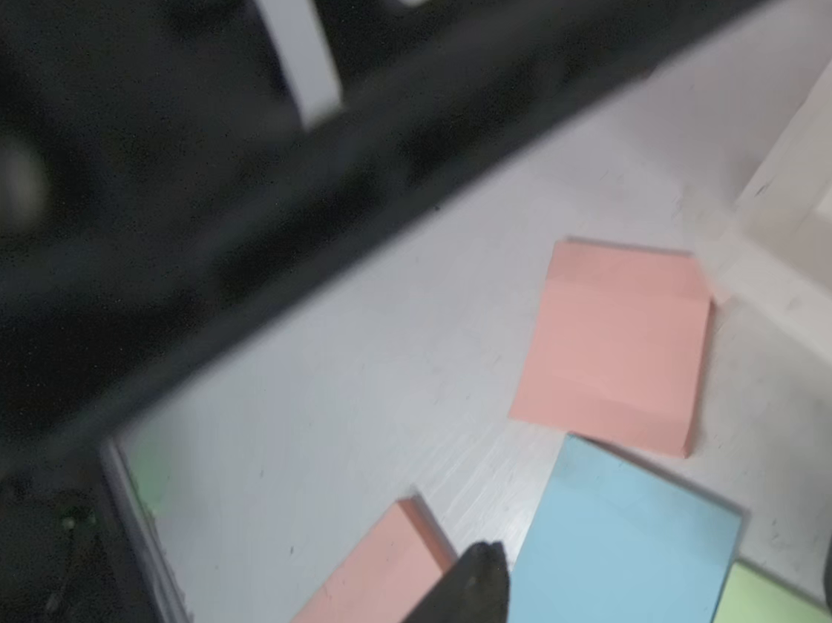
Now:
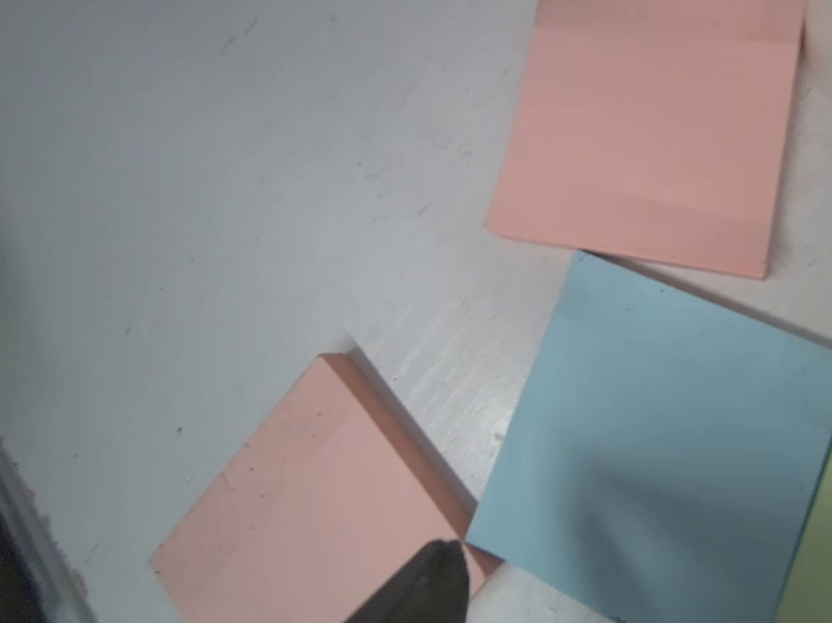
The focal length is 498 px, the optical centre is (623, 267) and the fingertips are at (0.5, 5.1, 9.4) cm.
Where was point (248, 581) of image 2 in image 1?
out of view
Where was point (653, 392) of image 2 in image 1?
[613, 536]
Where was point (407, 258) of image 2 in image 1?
[456, 431]
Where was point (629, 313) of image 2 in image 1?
[598, 479]
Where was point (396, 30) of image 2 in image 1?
[460, 273]
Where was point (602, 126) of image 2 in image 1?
[586, 348]
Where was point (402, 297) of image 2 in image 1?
[451, 459]
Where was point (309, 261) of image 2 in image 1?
[390, 431]
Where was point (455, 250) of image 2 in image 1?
[488, 426]
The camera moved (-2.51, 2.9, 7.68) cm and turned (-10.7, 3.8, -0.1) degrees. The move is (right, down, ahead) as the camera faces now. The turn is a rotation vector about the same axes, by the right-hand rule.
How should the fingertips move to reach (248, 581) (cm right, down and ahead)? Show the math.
Same point in image 1: out of view, so can't triangulate
Estimated depth ≈ 14.1 cm
Right of the camera ≈ -10.7 cm
Down from the camera ≈ 8.3 cm
Offset = (right, down, depth) − fingertips = (-10.7, 8.3, 14.1) − (0.5, 5.1, 9.4) = (-11.2, 3.2, 4.7) cm
If I closed now, would that point be between the fingertips? no
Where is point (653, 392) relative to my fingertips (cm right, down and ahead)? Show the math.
Same point in image 1: (613, 536)
Lens distortion: small
With the camera's turn undone = (613, 536) rotated by (10.7, -3.8, 0.1) degrees = (581, 426)
Shift in x = 581 − 653 = -72 px
Pixels from centre = 581 − 623 = -42 px
Depth = (focal length × move right − pixels from centre × move ahead) / shift = (498 × (-2.51) − (-42) × 7.68) / (-72) = (-1249.98 − (-322.56)) / (-72) = -927.42 / (-72) = 12.9 cm
Right of the camera ≈ 0.8 cm
Down from the camera ≈ 3.0 cm
Offset = (right, down, depth) − fingertips = (0.8, 3.0, 12.9) − (0.5, 5.1, 9.4) = (0.3, -2.1, 3.5) cm
If I closed now, would that point be between the fingertips? no
